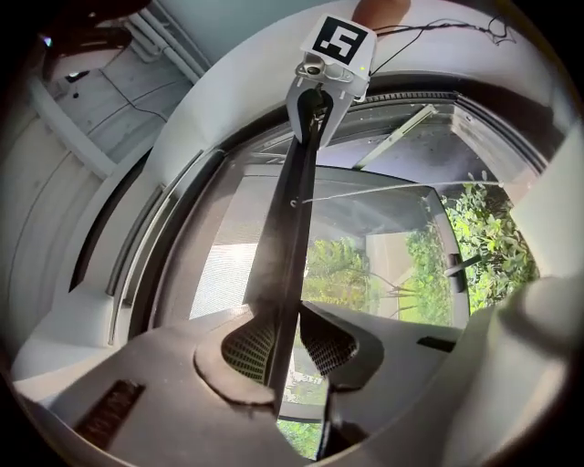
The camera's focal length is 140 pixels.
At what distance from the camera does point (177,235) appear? 28.8cm.
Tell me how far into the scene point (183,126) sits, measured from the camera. 37.1cm.
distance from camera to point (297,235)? 12.3cm.
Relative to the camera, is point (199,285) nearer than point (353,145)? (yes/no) Yes.
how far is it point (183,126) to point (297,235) 64.3cm.
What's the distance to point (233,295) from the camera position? 28.7cm.
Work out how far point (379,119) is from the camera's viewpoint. 27.6cm.
